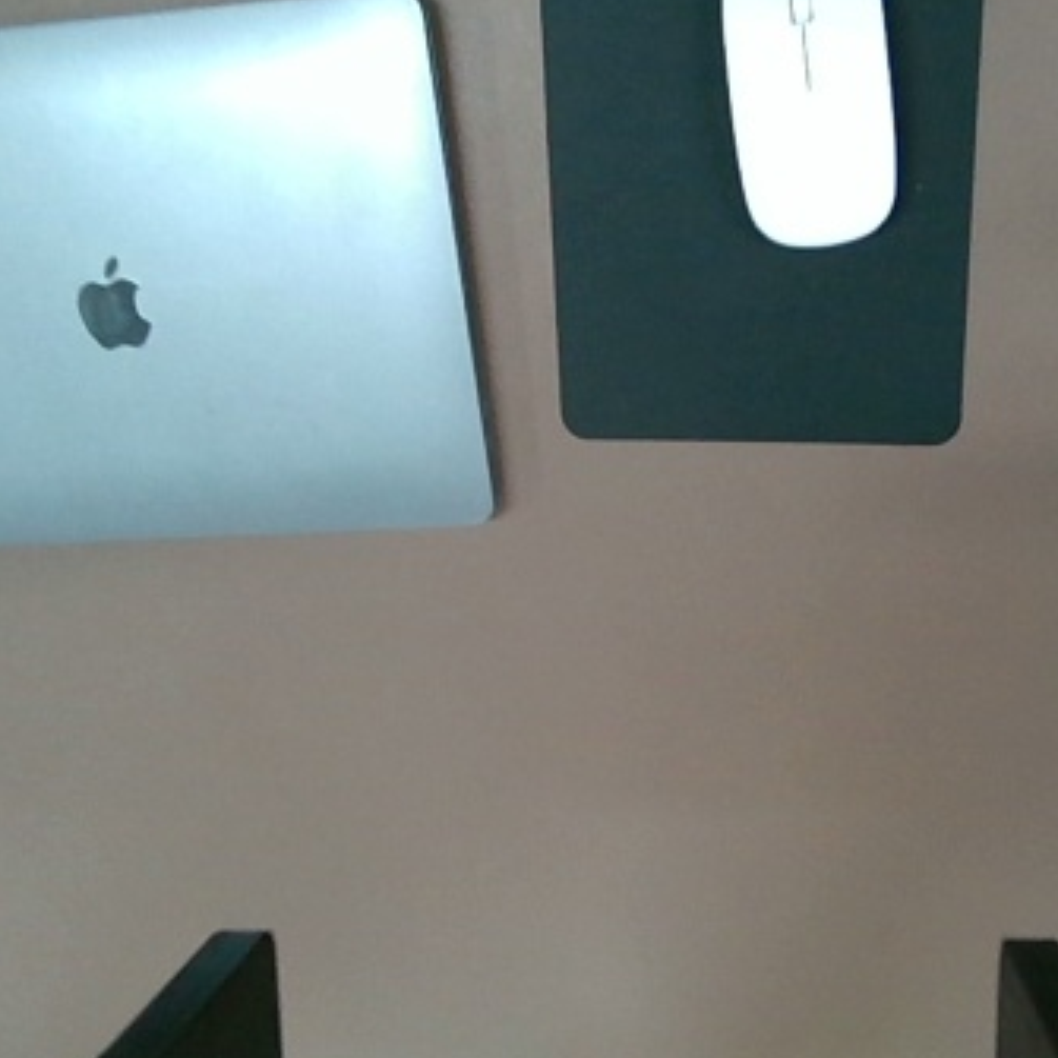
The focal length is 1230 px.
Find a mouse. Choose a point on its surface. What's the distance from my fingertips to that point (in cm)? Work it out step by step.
Where the fingertips would meet: pixel (637, 1000), depth ≈ 16.4 cm
Mouse: pixel (800, 4), depth ≈ 43.3 cm
Ahead = object depth - fingertip depth = 43.3 - 16.4 = 26.9 cm
Right of the fingertips ≈ 4.1 cm
Down from the fingertips ≈ -25.1 cm
Straight-line distance = sqrt(ahead^2 + right^2 + down^2) = sqrt(26.9^2 + 4.1^2 + (-25.1)^2) = 37.0 cm
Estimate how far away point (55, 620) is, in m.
0.570
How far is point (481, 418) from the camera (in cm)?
50.8
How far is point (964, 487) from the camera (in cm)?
50.7
